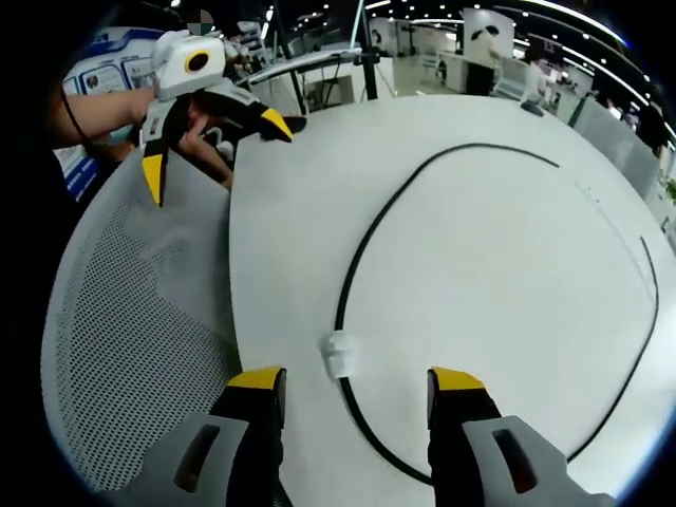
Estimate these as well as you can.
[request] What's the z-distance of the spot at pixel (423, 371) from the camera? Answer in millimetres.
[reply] 139 millimetres
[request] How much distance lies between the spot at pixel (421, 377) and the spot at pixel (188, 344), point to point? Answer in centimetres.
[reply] 19.8 centimetres
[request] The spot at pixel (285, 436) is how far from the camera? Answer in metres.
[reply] 0.121 metres
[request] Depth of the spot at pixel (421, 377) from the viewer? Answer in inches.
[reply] 5.4 inches
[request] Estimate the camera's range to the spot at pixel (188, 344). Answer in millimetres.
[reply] 155 millimetres
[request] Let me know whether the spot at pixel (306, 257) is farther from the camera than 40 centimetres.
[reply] no
